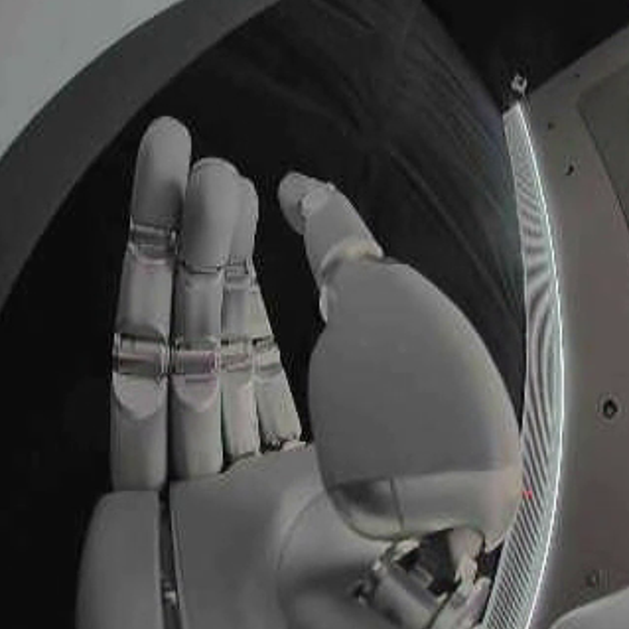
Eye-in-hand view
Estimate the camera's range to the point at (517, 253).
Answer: ~1.276 m
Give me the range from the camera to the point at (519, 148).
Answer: ~1.693 m
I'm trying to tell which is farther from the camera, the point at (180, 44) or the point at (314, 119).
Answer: the point at (314, 119)
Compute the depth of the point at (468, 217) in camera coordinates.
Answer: ~1.003 m
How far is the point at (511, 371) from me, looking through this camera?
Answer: ~0.993 m
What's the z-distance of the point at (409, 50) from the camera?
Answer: ~1.086 m
